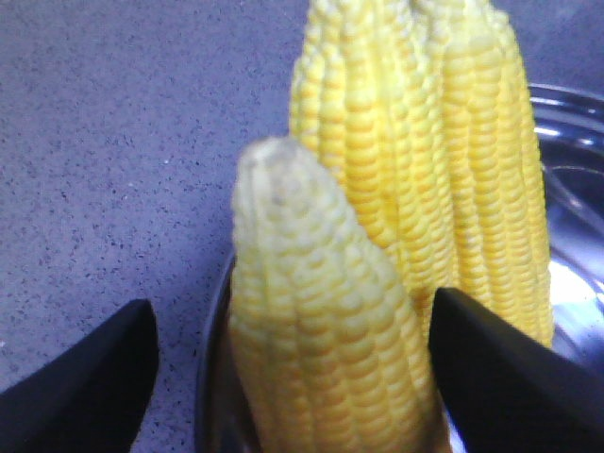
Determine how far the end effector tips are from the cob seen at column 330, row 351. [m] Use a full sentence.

The separation between the fingertips and the cob seen at column 330, row 351 measures 0.030 meters.

